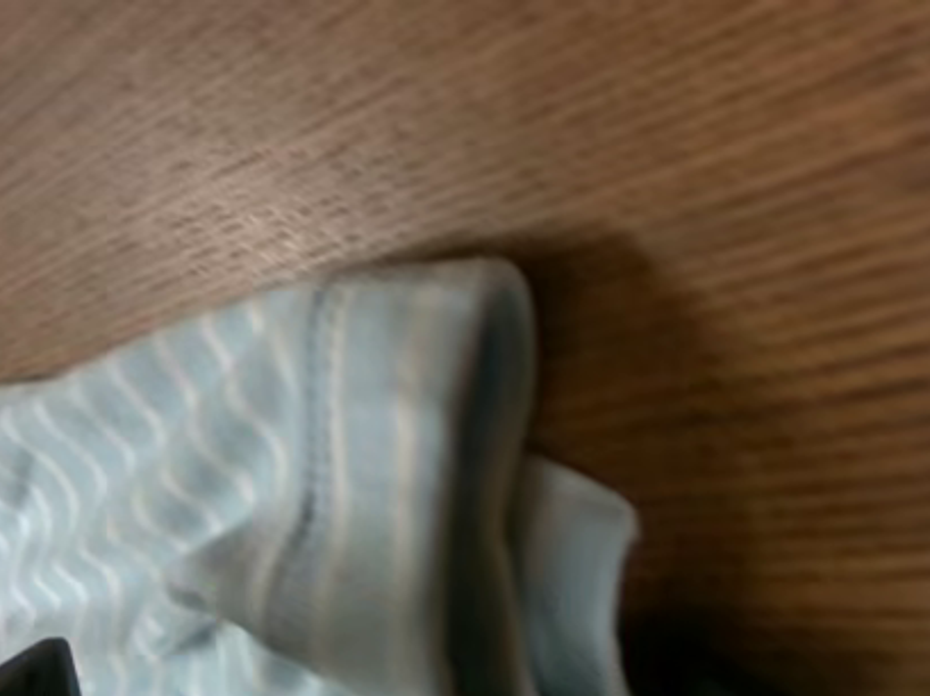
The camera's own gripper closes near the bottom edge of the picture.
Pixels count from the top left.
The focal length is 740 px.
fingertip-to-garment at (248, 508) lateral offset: Left: 0.02 m.
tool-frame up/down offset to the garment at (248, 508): Up: 0.01 m.
